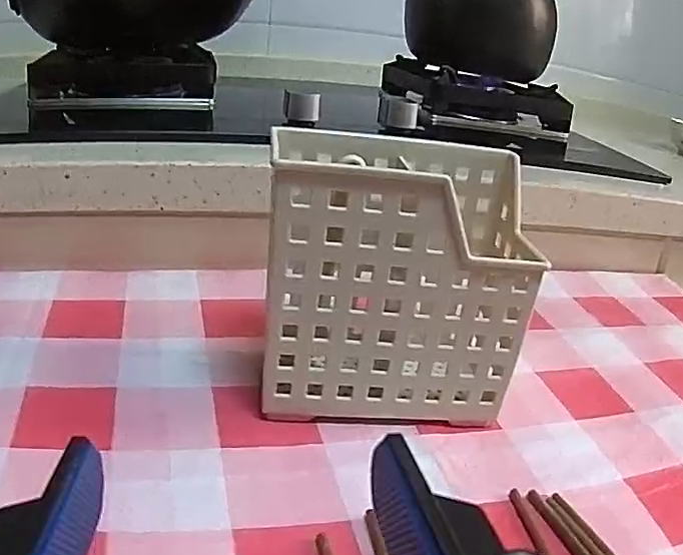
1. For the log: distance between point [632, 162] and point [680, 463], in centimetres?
47.6
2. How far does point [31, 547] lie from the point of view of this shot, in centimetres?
7.8
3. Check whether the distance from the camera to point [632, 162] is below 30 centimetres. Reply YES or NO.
NO
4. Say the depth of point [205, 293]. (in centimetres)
47.3
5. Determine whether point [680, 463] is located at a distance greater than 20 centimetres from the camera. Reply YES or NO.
YES
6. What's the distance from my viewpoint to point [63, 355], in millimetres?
367
